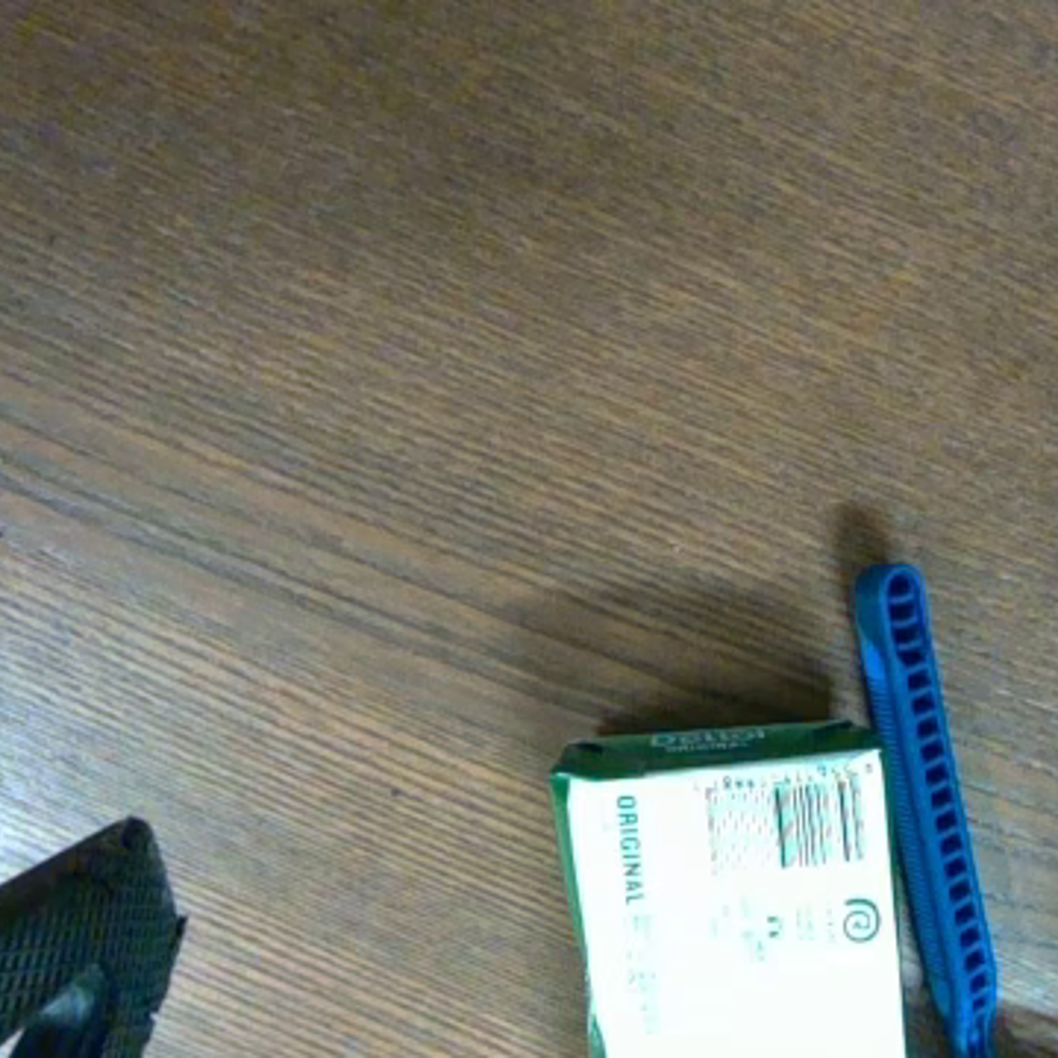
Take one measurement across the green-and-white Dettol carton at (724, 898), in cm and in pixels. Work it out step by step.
True span: about 5.2 cm
Opposite edges: (573, 909), (893, 887)
Apparent span = sqrt((893 - 573)^2 + (909 - 887)^2) = 321 px
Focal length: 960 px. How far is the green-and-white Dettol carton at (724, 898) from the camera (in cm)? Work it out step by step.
Distance = focal length * true span / apparent span = 960 * 5.2 / 321 = 15.6 cm
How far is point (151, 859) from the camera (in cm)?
9.3
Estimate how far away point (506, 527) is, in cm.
18.3
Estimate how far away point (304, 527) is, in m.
0.183
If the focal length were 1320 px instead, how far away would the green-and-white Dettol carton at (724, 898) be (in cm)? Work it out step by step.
Distance = focal length * true span / apparent span = 1320 * 5.2 / 321 = 21.4 cm
